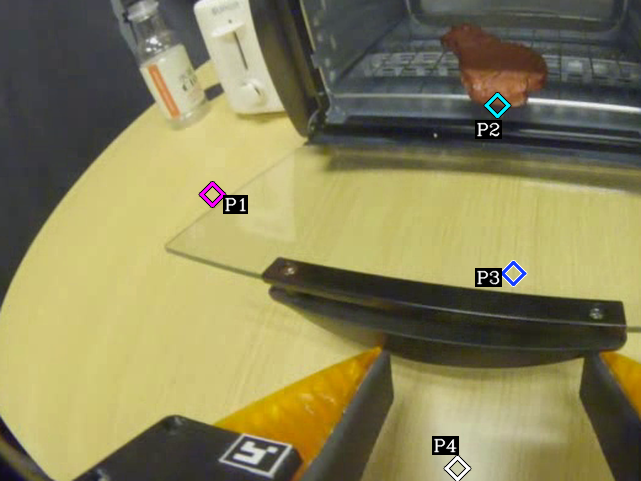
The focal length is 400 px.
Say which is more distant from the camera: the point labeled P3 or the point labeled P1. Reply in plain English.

the point labeled P1

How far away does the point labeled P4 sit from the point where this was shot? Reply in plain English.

It's 5.5 in away.

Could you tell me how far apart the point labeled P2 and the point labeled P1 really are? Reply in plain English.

It comes to 10.1 in.

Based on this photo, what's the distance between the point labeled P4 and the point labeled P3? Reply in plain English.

That's roughly 4.9 in.

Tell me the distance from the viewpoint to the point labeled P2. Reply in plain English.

9.6 in, roughly.

